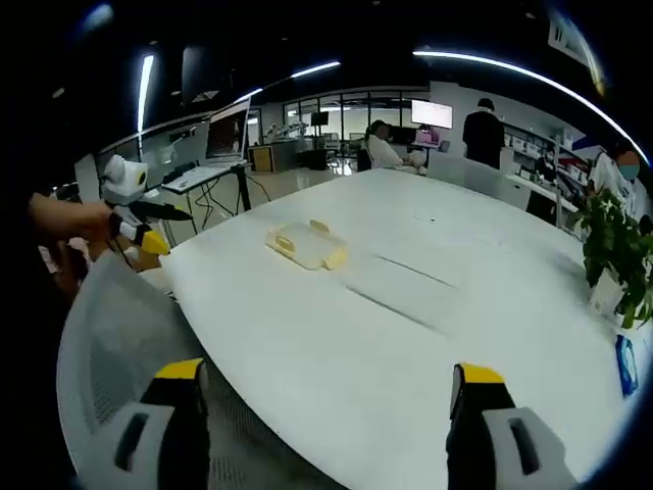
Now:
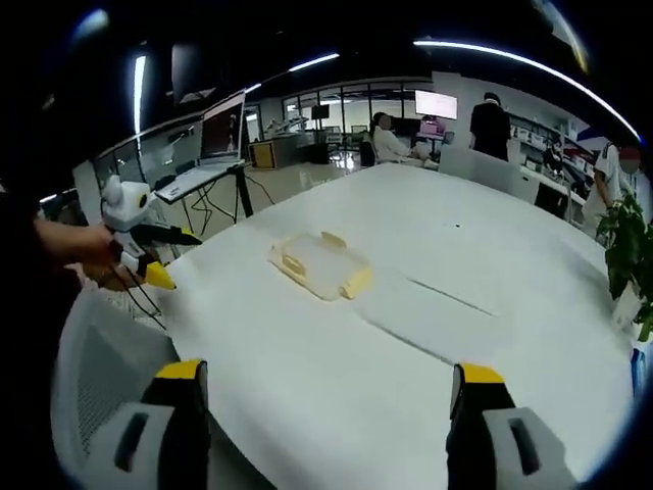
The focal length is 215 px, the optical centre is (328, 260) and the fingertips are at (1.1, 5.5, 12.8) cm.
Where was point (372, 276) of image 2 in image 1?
[349, 253]
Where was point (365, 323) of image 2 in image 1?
[342, 287]
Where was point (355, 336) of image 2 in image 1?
[332, 296]
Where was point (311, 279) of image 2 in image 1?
[298, 253]
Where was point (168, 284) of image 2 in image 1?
[164, 249]
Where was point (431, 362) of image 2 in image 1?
[399, 320]
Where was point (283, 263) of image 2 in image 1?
[275, 243]
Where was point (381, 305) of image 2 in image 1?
[355, 275]
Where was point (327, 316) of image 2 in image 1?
[309, 281]
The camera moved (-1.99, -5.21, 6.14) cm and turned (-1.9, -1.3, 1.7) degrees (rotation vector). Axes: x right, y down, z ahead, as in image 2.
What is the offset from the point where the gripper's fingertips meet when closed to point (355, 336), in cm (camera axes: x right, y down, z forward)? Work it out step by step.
Match in image 1: (332, 296)
Lens distortion: too large to triangulate
Depth by eye ~ 25.6 cm
Right of the camera ~ 3.4 cm
Down from the camera ~ 9.5 cm
Offset = (right, down, depth) - fingertips = (3.4, 9.5, 25.6) - (1.1, 5.5, 12.8) = (2.3, 4.0, 12.8) cm
Would closing now pinch that exact spot? no
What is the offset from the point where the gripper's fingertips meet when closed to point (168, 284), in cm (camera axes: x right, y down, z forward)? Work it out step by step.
Match in image 1: (164, 249)
Lens distortion: too large to triangulate
Depth by eye ~ 21.9 cm
Right of the camera ~ -20.4 cm
Down from the camera ~ 3.1 cm
Offset = (right, down, depth) - fingertips = (-20.4, 3.1, 21.9) - (1.1, 5.5, 12.8) = (-21.5, -2.4, 9.1) cm
Would closing now pinch that exact spot? no
